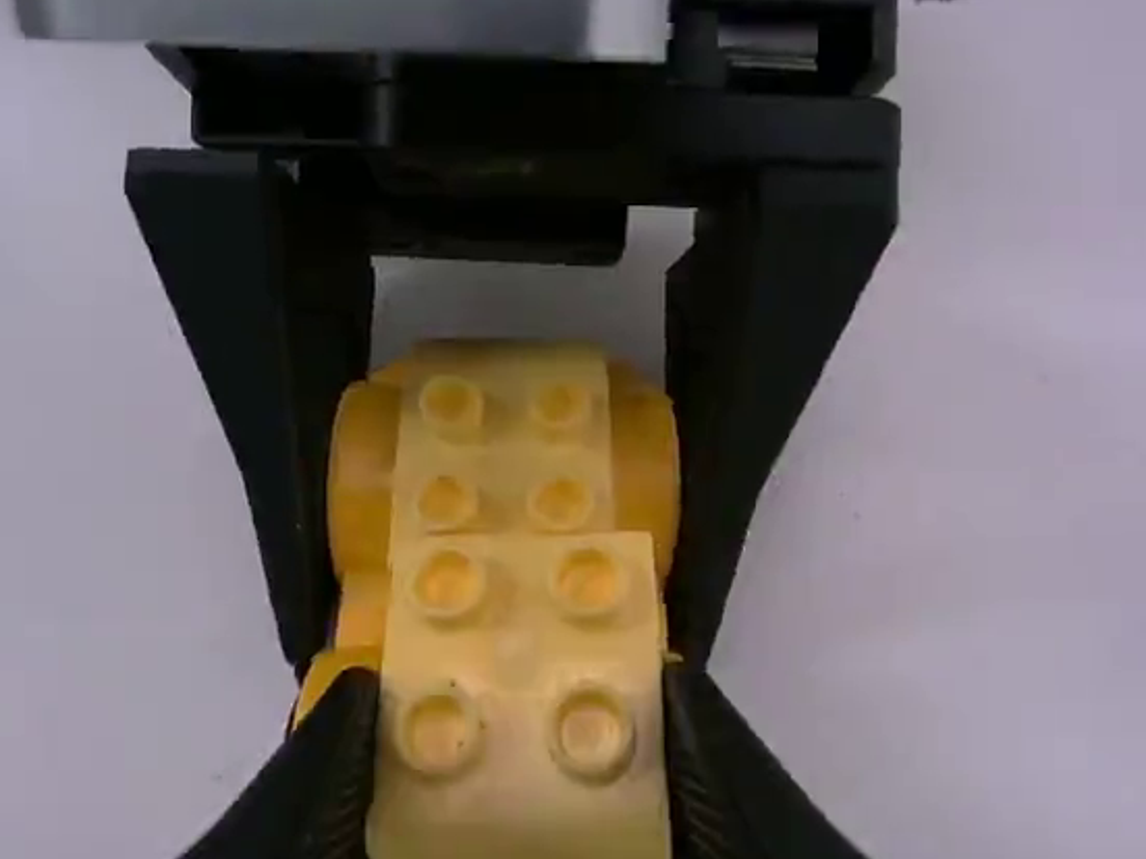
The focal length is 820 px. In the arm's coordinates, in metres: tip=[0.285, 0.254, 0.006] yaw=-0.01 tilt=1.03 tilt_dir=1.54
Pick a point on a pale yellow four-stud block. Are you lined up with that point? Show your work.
Pale yellow four-stud block: pixel (520, 843)
Where the gripper would land, going straight down: (531, 712)
Offset right in the picture ≈ -0.002 m
Offset up in the picture ≈ -0.015 m
Picture right, in the arm's axes = (cos(yaw), sin(yaw)) = (cos(-0.01), sin(-0.01)) = (1.000, -0.010)
Picture up, in the arm's axes = (-sin(yaw), cos(yaw)) = (0.010, 1.000)
Move = offset right × picture right + offset up × picture up = -0.002 × (1.000, -0.010) + (-0.015) × (0.010, 1.000) = (-0.002, -0.015) m
New position = tip + move = (0.285, 0.254) + (-0.002, -0.015) = (0.283, 0.239) m
Distance to move = √((-0.002)² + (-0.015)²) = 0.015 m
Lined up (within 0.02 m)? 0.015 < 0.02, so yes
